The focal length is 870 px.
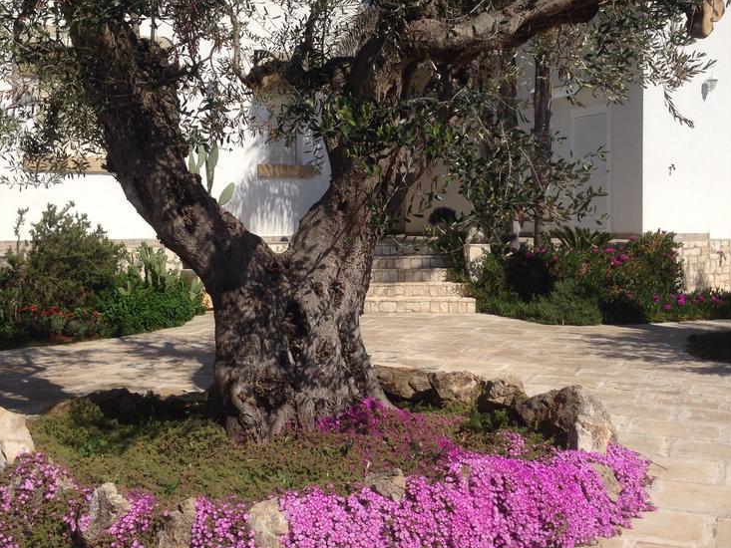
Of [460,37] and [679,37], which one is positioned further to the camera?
[679,37]

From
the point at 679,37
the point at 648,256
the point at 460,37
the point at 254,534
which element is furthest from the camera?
the point at 648,256

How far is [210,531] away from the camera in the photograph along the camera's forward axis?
4063mm

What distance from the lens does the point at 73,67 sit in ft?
17.7

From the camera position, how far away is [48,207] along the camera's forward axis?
12.8m

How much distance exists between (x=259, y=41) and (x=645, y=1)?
3.53m

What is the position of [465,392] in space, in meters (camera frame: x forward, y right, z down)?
(6.43, 0.74, 0.88)

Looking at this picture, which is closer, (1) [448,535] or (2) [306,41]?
(1) [448,535]

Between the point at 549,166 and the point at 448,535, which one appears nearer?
the point at 448,535

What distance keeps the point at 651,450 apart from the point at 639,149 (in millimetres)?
9835

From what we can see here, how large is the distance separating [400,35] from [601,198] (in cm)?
1198

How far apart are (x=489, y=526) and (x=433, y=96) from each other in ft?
7.26

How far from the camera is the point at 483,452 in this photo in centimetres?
508

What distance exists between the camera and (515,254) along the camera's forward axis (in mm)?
14614

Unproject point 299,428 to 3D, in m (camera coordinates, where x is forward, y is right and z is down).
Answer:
(5.33, -0.40, 0.95)

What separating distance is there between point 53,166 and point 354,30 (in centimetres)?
271

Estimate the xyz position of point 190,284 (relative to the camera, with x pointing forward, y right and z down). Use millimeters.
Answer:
(14129, -2817, 170)

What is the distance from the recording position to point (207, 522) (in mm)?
4095

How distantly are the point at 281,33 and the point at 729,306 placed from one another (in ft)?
32.6

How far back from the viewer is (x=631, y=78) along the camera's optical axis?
6356mm

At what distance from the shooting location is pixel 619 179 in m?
15.5

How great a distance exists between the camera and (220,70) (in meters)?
6.40

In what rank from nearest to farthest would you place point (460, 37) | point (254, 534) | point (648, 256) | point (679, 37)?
point (254, 534), point (460, 37), point (679, 37), point (648, 256)
